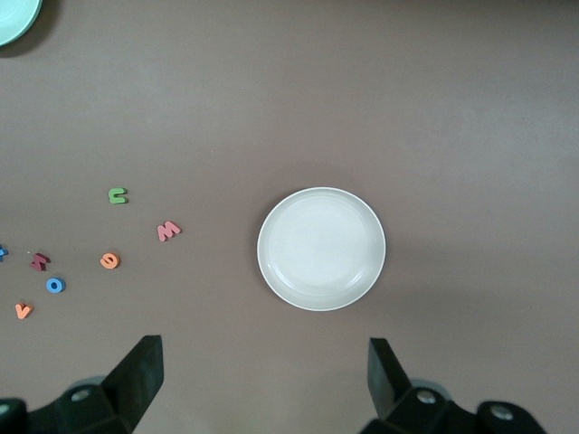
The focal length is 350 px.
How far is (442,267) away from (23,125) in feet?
2.276

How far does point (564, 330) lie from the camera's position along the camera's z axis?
1.945ft

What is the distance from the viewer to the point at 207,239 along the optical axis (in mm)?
560

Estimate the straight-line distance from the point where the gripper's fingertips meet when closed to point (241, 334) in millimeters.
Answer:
455

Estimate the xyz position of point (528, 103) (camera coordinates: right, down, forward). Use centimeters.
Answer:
(36.1, -17.5, 52.8)

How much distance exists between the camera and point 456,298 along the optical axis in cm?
58.2

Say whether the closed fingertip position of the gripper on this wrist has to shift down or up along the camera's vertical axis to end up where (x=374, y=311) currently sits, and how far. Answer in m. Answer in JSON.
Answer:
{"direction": "down", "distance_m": 0.096}

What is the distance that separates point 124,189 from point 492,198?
0.579 m

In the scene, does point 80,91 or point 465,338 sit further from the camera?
point 465,338

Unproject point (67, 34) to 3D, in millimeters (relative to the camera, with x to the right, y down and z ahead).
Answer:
(-327, -268, 505)

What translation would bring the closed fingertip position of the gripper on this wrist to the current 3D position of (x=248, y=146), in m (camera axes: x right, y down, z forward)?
(-0.055, -0.169, 0.371)

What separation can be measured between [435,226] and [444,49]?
10.53 inches

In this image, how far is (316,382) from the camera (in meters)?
0.607

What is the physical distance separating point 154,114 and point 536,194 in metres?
0.609

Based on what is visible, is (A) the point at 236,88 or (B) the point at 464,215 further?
(B) the point at 464,215

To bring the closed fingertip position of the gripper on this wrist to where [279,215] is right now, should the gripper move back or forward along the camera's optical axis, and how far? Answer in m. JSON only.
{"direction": "forward", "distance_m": 0.378}

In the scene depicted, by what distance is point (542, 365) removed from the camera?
0.604 m

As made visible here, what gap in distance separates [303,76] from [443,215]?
0.308m

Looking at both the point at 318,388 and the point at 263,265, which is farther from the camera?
the point at 318,388

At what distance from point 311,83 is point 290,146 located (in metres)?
0.097

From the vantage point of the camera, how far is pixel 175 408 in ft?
2.019

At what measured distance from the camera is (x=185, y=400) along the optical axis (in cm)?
61.3

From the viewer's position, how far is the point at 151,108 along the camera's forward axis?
52.3 cm

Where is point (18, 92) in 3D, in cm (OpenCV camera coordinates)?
(-40.8, -18.8, 51.8)

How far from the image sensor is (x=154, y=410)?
0.616 m
